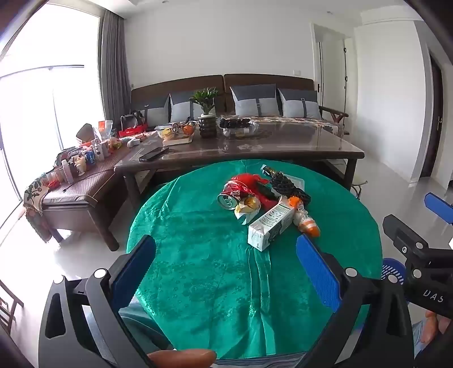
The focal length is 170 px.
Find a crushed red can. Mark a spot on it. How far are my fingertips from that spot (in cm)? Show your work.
Where the fingertips would meet: at (226, 235), depth ≈ 13.1 cm
Crushed red can: at (235, 190), depth ≈ 40.9 cm
Forward = object depth - fingertip depth = 40.9 - 13.1 = 27.8 cm
Right of the fingertips ≈ 2.1 cm
Down from the fingertips ≈ -3.2 cm
Total distance = √(forward² + right² + down²) = √(27.8² + 2.1² + (-3.2)²) = 28.1 cm
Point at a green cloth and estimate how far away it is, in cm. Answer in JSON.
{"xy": [230, 298], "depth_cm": 24.2}
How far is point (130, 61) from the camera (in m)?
1.674
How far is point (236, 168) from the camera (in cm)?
65.6
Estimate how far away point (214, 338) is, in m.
0.182
